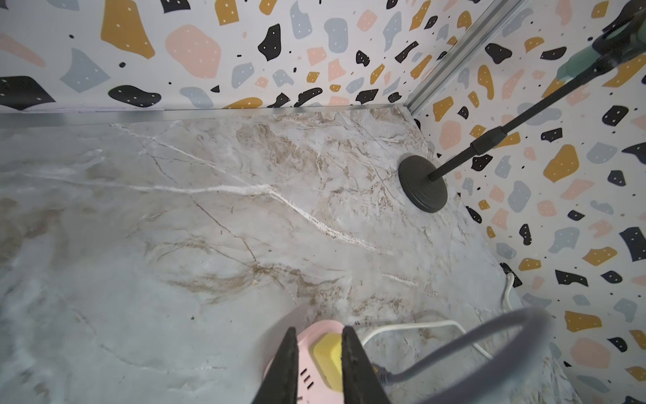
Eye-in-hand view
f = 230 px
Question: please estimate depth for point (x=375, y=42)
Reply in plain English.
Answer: The depth of point (x=375, y=42) is 0.372 m.

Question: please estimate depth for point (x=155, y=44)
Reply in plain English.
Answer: The depth of point (x=155, y=44) is 0.243 m.

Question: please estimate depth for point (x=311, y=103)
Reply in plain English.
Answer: The depth of point (x=311, y=103) is 0.431 m.

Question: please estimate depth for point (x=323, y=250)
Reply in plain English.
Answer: The depth of point (x=323, y=250) is 0.303 m.

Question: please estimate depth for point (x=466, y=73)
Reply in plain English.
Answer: The depth of point (x=466, y=73) is 0.478 m.

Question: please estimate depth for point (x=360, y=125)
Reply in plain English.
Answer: The depth of point (x=360, y=125) is 0.443 m.

